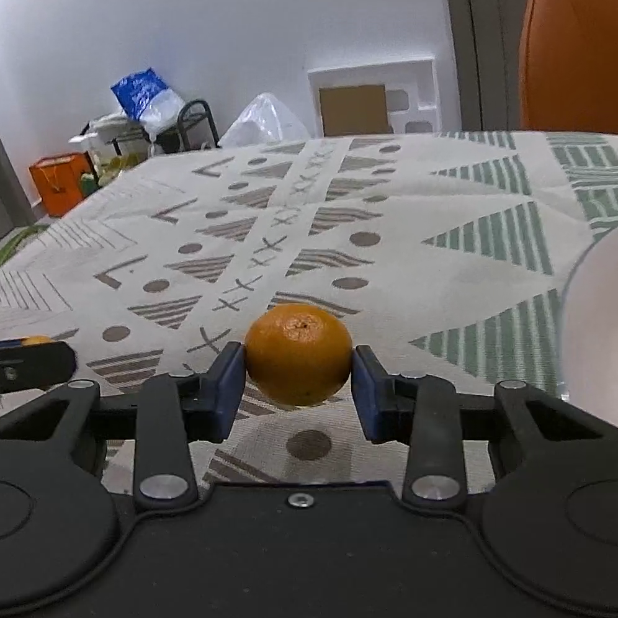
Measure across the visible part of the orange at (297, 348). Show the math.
Physical size ≈ 3.0 cm
Endpoints: (291, 406), (303, 303)
Size in pixels = √((303 - 291)² + (406 - 303)²) = 104 px
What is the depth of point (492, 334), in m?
0.196
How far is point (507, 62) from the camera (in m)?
1.349
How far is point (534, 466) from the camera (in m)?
0.057
